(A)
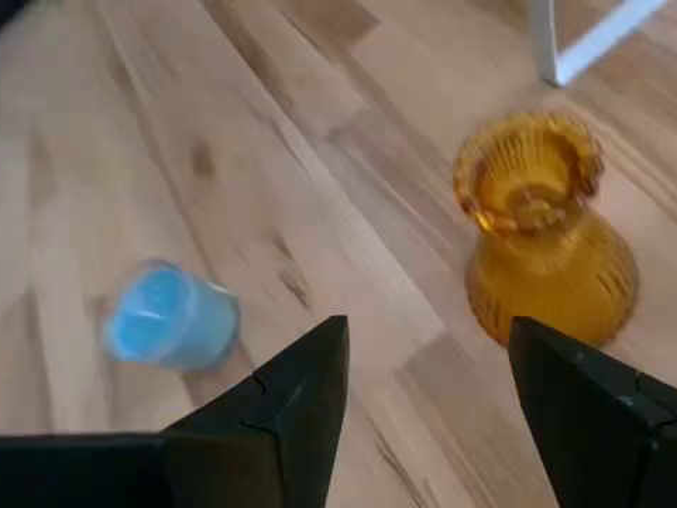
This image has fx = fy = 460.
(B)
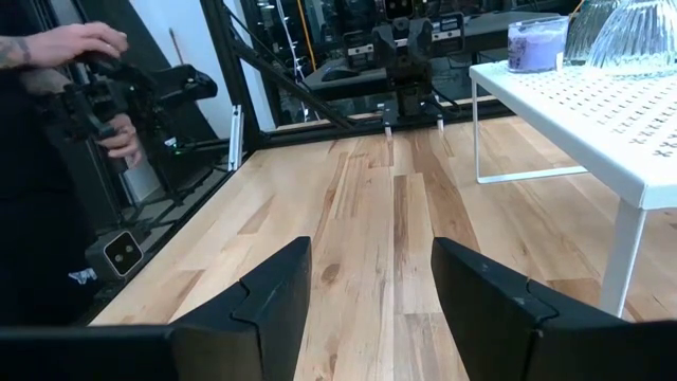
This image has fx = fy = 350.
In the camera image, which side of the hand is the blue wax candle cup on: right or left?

right

